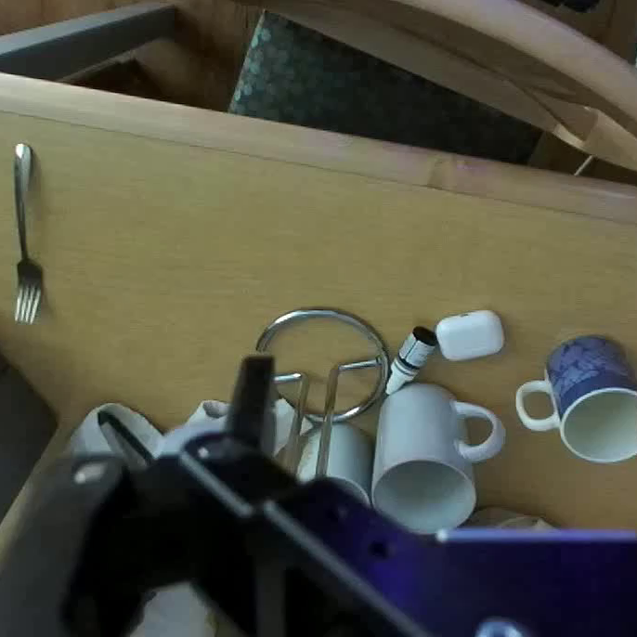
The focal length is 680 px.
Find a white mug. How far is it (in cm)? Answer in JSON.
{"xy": [423, 485], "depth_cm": 62.6}
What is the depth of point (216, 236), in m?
0.626
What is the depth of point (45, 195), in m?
0.618
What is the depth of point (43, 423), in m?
0.743
